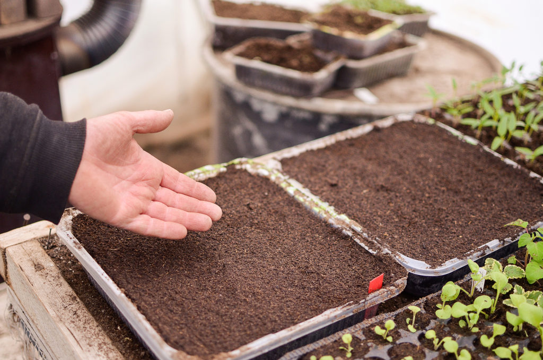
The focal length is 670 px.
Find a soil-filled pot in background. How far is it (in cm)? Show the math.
Pixel: (284, 66)
Edge pixels: (223, 54), (335, 73)
Apparent size = sqrt((335 - 223)**2 + (73 - 54)**2) = 114 px
Real size ~ 18.9 cm
Distance from the camera = focal length * real size / apparent size = 670 * 18.9 / 114 = 111.1 cm
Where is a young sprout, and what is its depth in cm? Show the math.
Pixel: (471, 315)
Edge pixels: (458, 321), (491, 299)
Apparent size = sqrt((491 - 458)**2 + (321 - 299)**2) = 40 px
Real size ~ 3.6 cm
Distance from the camera = focal length * real size / apparent size = 670 * 3.6 / 40 = 60.3 cm
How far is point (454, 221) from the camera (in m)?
0.72
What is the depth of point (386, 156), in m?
0.84
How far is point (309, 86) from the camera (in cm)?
107.3
